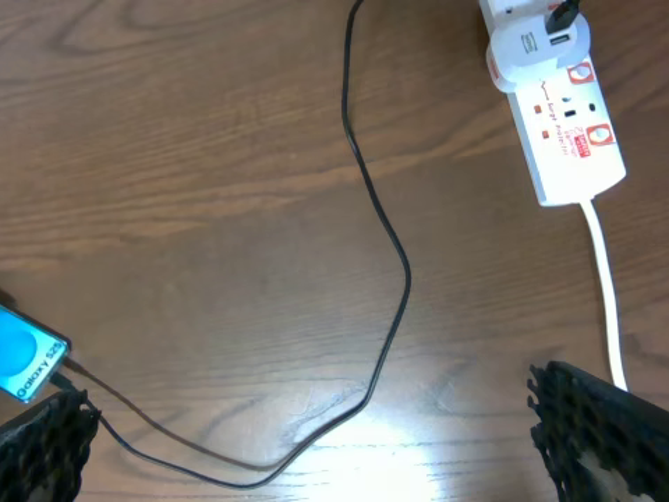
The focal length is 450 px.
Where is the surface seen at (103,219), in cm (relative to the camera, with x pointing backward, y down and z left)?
(-47.4, -3.5, 25.3)

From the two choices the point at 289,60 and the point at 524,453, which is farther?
the point at 289,60

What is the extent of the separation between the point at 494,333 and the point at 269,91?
0.315 m

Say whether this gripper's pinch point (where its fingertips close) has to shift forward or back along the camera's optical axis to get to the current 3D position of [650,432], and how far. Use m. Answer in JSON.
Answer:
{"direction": "back", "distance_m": 0.024}

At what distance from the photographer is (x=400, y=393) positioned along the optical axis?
1.395ft

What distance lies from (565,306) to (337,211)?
216mm

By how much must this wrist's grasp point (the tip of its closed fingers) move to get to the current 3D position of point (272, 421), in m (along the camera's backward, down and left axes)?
(-0.347, 0.134, 0.053)

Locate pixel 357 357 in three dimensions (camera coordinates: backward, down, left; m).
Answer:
(-0.432, 0.101, -0.021)

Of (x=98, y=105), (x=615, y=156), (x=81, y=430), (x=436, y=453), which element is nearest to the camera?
(x=81, y=430)

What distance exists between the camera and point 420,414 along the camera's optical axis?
0.422 m

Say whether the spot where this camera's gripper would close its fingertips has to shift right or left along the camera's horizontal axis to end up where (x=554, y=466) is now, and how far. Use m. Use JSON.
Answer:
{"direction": "right", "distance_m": 0.052}

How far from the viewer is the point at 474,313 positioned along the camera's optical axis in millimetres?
419

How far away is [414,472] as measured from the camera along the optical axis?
42.2cm

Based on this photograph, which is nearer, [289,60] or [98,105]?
[289,60]

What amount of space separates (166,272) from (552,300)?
37.0cm

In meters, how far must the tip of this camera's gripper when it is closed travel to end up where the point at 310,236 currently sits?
0.351

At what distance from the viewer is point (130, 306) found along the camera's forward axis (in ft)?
1.532

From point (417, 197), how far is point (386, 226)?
3.9 cm

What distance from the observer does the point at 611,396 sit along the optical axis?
8.0 centimetres

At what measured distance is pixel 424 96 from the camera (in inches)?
16.95

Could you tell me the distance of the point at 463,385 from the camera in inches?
16.45

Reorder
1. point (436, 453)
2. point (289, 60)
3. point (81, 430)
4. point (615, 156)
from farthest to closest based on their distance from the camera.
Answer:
point (289, 60), point (436, 453), point (615, 156), point (81, 430)

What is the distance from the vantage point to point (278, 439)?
1.445 ft

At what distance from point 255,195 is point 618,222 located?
325mm

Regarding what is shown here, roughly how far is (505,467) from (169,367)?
1.092 ft

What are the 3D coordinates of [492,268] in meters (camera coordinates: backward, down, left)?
(-0.417, 0.015, -0.140)
